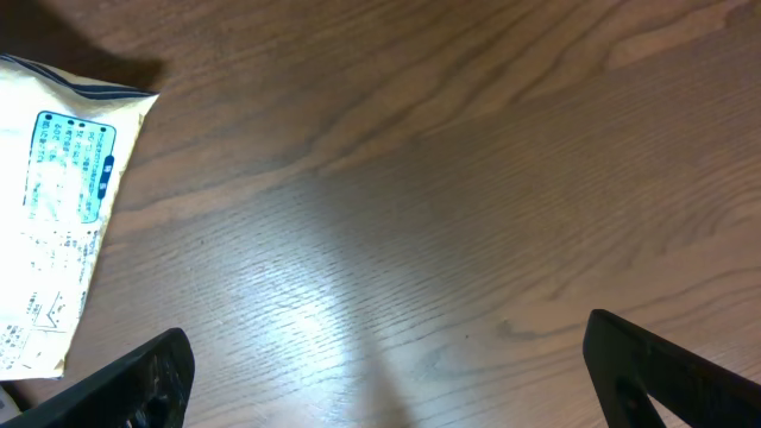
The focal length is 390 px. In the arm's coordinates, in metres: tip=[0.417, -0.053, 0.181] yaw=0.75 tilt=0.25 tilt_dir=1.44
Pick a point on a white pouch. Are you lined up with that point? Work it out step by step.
White pouch: at (73, 117)
Going straight down, the gripper lands at: (327, 191)
Offset right in the picture ≈ -0.131 m
Offset up in the picture ≈ 0.053 m
Picture right, in the arm's axes = (cos(yaw), sin(yaw)) = (cos(0.75), sin(0.75)) = (0.732, 0.682)
Picture up, in the arm's axes = (-sin(yaw), cos(yaw)) = (-0.682, 0.732)
Move = offset right · picture right + offset up · picture up = -0.131 · (0.732, 0.682) + 0.053 · (-0.682, 0.732) = (-0.132, -0.051) m
Target = tip + move = (0.417, -0.053) + (-0.132, -0.051) = (0.285, -0.104) m
Length of the move = √((-0.132)² + (-0.051)²) = 0.142 m
Lined up (within 0.02 m)? 0.142 ≥ 0.02, so no
